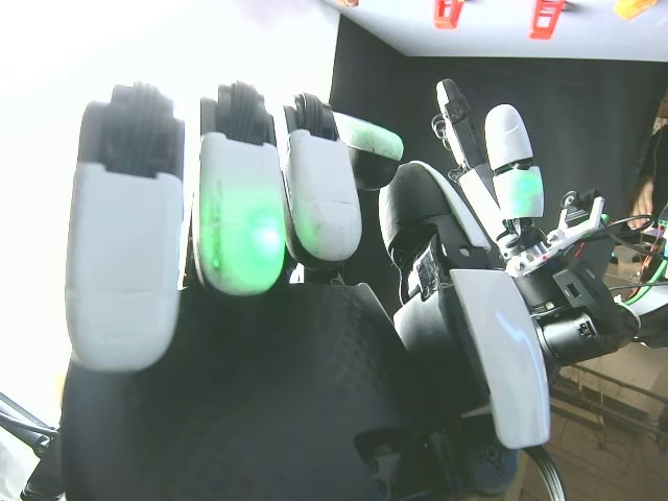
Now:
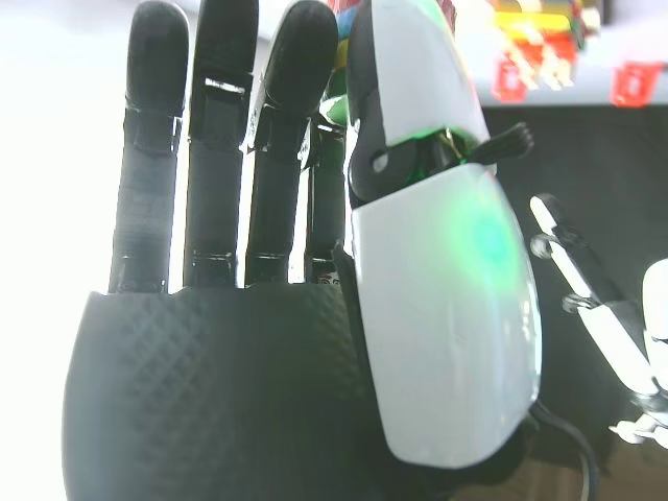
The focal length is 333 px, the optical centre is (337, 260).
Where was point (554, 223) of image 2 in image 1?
[447, 101]
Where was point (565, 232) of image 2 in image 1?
[454, 109]
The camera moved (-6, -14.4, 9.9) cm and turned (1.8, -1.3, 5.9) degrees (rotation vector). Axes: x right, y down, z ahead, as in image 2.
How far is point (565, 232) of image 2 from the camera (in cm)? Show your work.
In image 1: (454, 109)
Lens distortion: too large to triangulate
Estimated depth ≈ 25.6 cm
